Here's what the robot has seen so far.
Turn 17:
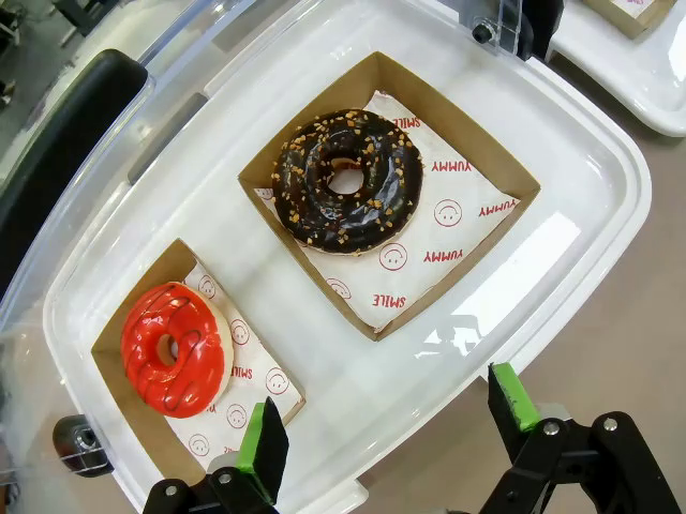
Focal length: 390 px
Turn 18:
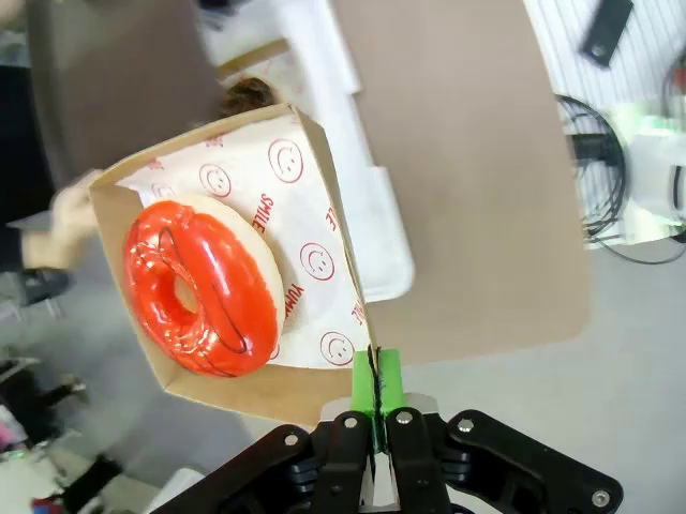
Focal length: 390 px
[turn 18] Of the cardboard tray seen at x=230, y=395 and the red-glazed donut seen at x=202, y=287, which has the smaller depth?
red-glazed donut
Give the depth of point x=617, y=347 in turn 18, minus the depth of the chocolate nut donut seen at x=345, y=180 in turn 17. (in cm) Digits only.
70.0
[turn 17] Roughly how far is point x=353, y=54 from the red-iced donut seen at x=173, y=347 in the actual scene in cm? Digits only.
25.2
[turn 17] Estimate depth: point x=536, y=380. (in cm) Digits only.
21.9
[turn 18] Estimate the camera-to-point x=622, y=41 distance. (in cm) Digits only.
44.4
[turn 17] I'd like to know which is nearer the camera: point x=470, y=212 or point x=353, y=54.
point x=470, y=212
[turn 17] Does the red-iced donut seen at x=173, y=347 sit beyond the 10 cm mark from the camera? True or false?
True.
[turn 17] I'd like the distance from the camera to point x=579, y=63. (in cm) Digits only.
21.3
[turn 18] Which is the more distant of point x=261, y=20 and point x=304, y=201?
point x=261, y=20
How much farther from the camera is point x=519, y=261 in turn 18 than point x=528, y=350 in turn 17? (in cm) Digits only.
30.1
